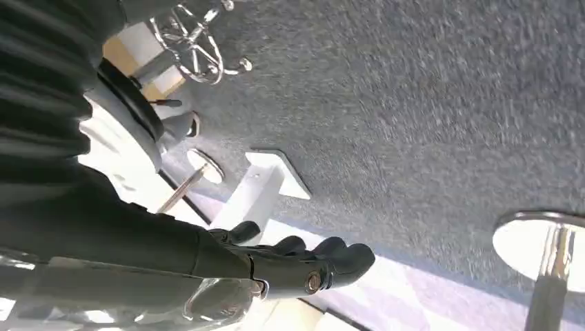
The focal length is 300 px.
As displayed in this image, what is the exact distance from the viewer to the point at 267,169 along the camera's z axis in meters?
1.394

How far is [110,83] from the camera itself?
688 millimetres
